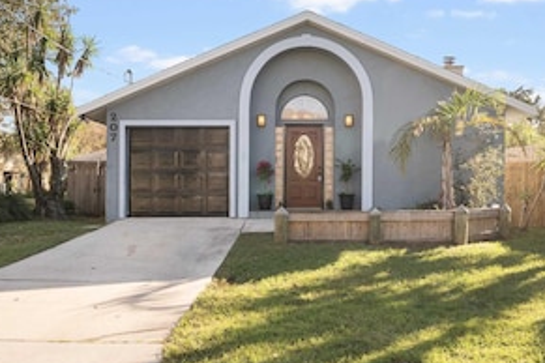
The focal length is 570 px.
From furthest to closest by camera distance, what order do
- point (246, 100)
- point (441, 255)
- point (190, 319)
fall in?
point (246, 100), point (441, 255), point (190, 319)

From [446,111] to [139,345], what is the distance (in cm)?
759

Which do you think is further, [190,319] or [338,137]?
[338,137]

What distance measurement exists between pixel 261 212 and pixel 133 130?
11.5ft

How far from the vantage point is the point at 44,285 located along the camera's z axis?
742 centimetres

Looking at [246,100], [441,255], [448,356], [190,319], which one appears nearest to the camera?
[448,356]

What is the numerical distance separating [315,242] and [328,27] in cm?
531

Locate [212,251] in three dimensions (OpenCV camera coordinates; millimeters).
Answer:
(-922, 1083, 9292)

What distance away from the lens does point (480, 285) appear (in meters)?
6.59

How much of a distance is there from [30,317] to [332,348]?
316 centimetres

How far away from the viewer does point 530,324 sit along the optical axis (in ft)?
16.7

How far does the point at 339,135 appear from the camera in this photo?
13.0 meters

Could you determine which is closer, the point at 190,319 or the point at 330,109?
the point at 190,319

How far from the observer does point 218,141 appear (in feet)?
43.1

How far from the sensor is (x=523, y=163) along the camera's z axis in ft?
43.1

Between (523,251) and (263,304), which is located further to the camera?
(523,251)

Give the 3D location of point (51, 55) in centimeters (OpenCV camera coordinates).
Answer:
(-604, -354, 1596)

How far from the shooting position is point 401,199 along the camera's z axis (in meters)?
12.6

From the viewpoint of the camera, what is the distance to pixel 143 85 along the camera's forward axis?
42.3ft

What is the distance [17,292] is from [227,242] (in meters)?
3.71

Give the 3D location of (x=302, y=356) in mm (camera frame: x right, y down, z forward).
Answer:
(241, 1295, 4390)

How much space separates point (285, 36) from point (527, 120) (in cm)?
565

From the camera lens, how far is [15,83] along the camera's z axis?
15.4 meters
